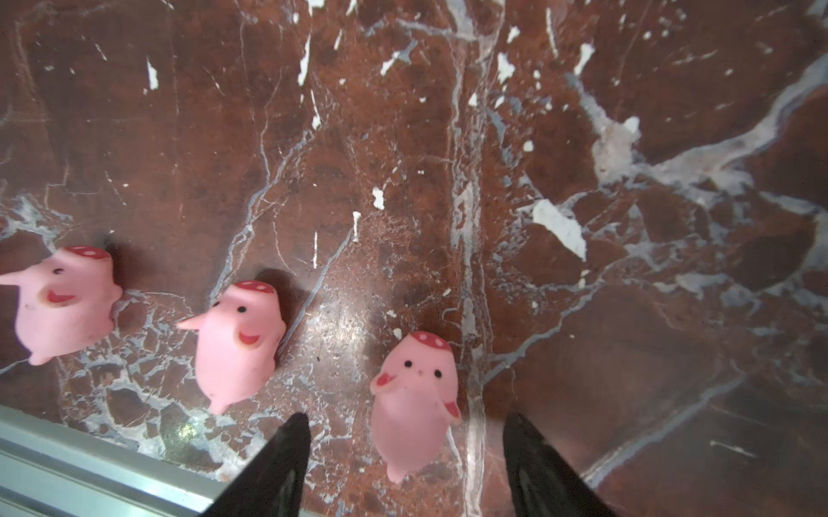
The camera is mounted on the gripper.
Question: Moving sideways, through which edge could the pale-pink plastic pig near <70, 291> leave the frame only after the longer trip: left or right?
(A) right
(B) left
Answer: (A) right

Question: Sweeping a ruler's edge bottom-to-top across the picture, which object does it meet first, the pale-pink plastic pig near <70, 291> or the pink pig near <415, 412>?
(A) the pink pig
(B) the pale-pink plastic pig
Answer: (A) the pink pig

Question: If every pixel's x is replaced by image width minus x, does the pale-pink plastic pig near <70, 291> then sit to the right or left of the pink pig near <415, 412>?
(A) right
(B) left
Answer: (A) right

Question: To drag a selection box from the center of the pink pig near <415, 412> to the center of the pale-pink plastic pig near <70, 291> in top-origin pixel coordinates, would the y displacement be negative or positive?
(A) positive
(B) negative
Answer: (B) negative

